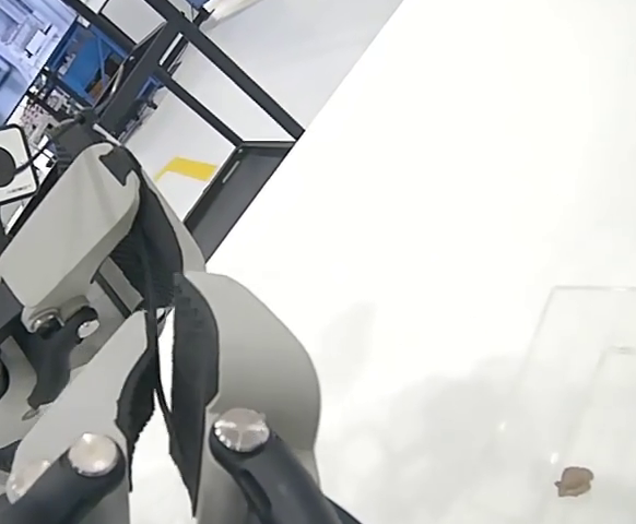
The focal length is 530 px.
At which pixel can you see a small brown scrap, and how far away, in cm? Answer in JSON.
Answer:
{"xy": [576, 483], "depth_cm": 22.7}

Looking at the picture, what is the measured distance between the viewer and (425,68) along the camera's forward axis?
47.9 centimetres

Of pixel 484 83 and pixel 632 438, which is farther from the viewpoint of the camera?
pixel 484 83

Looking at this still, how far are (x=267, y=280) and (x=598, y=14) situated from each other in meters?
0.291

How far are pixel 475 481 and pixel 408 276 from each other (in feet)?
0.438

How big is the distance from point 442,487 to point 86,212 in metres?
0.214

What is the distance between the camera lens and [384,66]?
0.531 meters

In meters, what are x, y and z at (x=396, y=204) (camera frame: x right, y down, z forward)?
(0.053, -0.041, 0.400)

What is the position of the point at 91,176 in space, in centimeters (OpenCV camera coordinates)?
(-5.4, -2.1, 11.9)

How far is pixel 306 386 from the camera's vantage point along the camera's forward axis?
0.307 ft

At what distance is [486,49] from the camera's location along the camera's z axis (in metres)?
0.431

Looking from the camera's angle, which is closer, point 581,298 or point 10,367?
point 10,367

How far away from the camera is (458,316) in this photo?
0.310 meters

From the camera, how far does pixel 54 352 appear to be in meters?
0.144

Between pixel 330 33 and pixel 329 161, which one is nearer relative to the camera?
pixel 329 161

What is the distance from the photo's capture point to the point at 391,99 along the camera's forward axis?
48.7 centimetres

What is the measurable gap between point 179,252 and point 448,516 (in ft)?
0.629

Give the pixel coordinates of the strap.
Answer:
(152,318)

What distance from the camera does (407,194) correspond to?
0.397 metres
